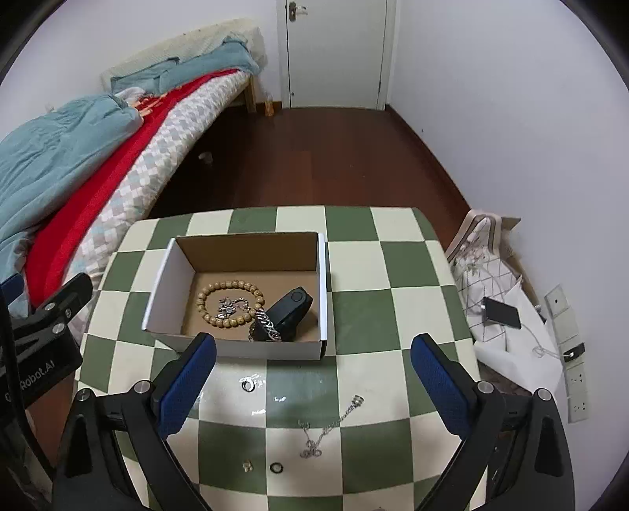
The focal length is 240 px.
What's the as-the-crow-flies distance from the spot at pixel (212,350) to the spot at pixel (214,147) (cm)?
Approximately 173.2 cm.
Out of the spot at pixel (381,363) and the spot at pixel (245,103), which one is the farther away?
The spot at pixel (245,103), by depth.
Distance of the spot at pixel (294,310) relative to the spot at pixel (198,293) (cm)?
Around 15.1 cm, point to point.
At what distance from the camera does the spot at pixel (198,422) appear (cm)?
Maybe 20.5 cm.
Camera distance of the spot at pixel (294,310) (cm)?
Depth: 23.1 cm.
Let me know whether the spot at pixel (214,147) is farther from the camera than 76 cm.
yes
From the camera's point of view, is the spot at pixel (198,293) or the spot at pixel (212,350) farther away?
the spot at pixel (198,293)
